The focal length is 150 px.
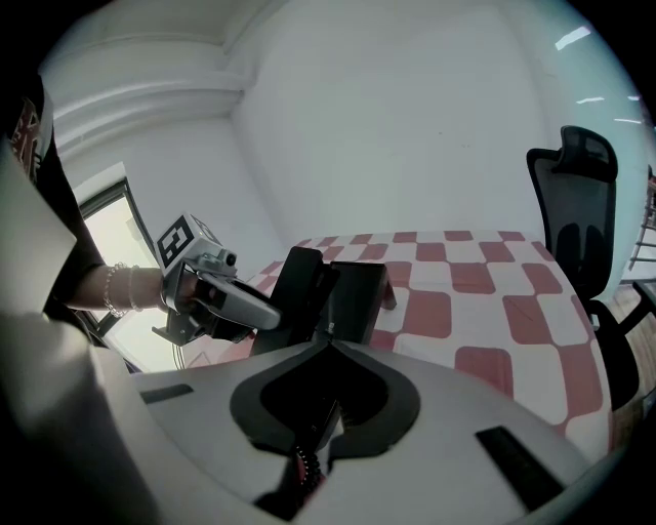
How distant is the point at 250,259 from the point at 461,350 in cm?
158.9

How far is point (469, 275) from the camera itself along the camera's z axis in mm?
215

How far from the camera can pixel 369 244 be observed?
0.440 meters

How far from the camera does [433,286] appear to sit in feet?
0.757

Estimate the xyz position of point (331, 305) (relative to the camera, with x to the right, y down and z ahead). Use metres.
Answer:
(0.002, 0.044, 0.159)

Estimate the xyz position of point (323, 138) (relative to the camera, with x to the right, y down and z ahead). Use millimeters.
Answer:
(-39, -821, 868)

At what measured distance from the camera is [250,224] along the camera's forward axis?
1406 mm

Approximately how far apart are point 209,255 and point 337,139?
103.9 cm

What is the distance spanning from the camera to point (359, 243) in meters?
0.468

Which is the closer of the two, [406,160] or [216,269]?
[216,269]

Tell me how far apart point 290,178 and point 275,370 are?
4.511 ft

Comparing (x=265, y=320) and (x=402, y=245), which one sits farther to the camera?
(x=402, y=245)

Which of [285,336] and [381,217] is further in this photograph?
[381,217]

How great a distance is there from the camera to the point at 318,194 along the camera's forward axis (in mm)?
1138

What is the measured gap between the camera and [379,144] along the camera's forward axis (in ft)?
2.442

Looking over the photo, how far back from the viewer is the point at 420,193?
789 mm

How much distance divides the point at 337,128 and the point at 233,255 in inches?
40.57

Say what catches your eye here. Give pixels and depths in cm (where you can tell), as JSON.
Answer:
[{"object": "black office chair", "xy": [579, 206]}, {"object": "handset", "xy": [299, 288], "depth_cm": 16.5}]
